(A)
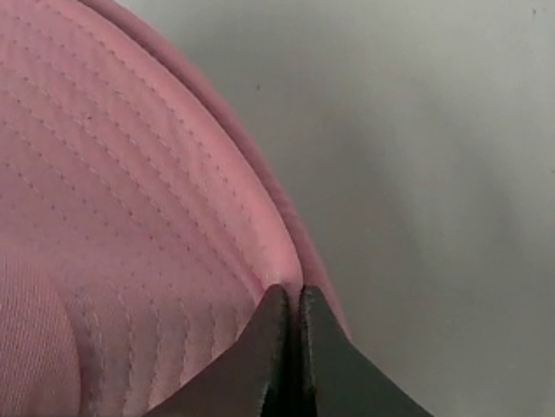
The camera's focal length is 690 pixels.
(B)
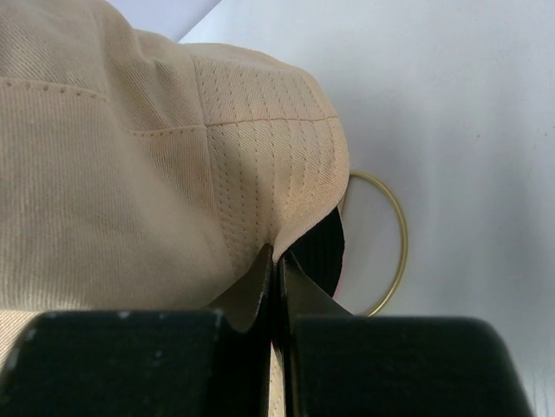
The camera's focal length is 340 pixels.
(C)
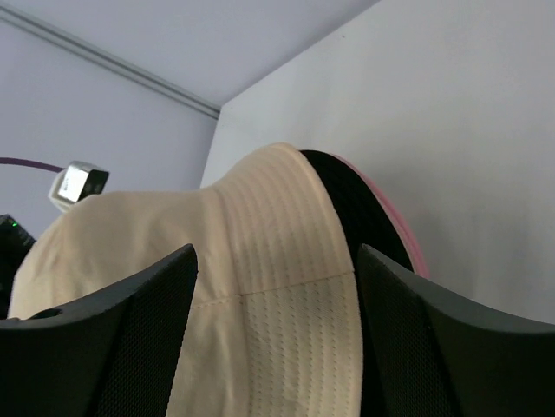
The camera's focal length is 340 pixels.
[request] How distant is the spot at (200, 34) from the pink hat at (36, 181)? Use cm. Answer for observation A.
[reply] 16.6 cm.
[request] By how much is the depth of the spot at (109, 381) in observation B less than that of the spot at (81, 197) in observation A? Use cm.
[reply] 13.9 cm.
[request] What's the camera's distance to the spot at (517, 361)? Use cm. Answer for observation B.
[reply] 19.5 cm.
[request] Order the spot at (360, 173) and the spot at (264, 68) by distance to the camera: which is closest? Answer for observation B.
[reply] The spot at (264, 68).
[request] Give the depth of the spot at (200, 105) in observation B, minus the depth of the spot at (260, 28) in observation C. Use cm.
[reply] -44.4 cm.
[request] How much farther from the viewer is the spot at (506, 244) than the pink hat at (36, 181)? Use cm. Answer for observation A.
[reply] 3.6 cm.
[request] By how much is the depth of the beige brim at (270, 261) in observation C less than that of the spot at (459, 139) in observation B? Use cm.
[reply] 6.7 cm.
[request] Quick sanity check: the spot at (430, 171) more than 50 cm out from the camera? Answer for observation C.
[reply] No.
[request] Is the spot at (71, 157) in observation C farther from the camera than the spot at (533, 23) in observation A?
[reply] Yes.
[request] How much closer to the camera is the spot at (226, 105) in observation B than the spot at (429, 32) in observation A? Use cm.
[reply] 7.7 cm.
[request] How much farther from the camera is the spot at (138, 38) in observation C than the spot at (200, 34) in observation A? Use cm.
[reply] 37.9 cm.
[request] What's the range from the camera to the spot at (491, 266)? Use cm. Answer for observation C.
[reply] 26.4 cm.
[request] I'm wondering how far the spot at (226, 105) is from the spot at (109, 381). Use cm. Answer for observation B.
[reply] 14.3 cm.
